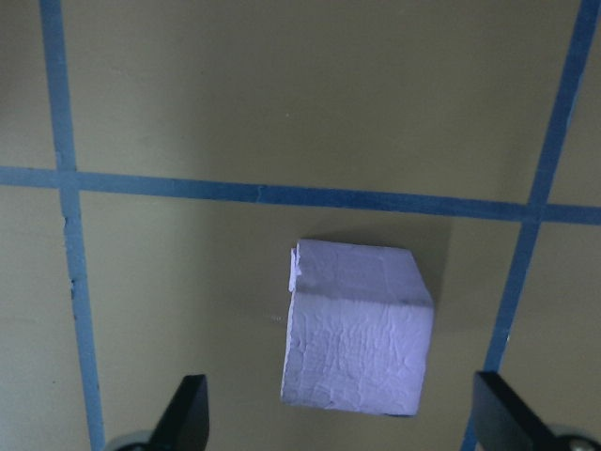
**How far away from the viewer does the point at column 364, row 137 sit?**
21.2 centimeters.

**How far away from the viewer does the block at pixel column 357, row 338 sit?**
17.8 centimeters.

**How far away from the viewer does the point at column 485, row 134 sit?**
21.1 centimeters.

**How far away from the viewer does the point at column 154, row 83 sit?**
20.5 centimeters.

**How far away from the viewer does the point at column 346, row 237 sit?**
23.0 centimeters.

